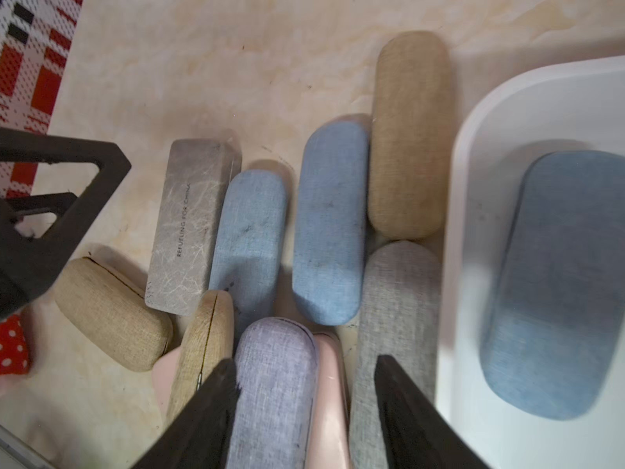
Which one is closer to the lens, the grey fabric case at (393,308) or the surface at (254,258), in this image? grey fabric case at (393,308)
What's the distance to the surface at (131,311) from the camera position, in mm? 257
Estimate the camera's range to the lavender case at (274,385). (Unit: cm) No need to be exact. 18
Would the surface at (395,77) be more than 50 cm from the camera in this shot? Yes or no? No
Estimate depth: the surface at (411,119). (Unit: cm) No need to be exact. 22
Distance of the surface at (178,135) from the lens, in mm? 313
